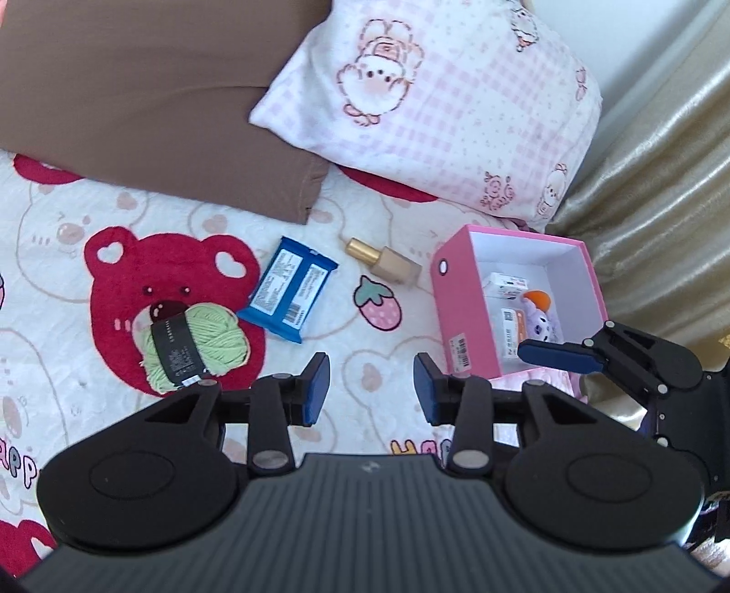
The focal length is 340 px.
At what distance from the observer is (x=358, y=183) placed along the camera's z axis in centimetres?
52.8

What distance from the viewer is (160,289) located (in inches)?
14.25

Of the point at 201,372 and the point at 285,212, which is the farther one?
the point at 285,212

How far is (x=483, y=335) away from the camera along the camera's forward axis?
396mm

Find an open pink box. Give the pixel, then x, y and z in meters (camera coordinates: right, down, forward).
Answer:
(461, 291), at (0.124, 0.013, 0.444)

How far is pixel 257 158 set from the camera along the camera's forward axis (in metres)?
0.406

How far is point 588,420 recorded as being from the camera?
66mm

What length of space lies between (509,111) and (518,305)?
0.337 m

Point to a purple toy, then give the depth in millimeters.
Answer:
[540,319], 513 millimeters

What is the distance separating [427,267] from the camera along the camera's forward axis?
0.526 meters

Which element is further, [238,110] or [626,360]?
[238,110]

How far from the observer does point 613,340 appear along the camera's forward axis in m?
0.187

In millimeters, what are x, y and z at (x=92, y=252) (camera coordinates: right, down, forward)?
(-360, -39, 336)

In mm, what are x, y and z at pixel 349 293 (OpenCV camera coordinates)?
(-25, 17, 461)

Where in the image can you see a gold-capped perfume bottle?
[383, 264]

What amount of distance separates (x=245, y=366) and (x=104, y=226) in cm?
27.5

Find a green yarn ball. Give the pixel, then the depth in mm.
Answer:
[196,346], 300 mm

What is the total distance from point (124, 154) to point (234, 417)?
17.27 inches

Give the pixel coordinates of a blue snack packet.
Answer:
(288, 289)

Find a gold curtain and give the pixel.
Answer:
(661, 182)

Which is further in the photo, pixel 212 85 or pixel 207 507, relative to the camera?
pixel 212 85

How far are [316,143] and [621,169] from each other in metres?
0.749

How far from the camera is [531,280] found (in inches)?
23.46
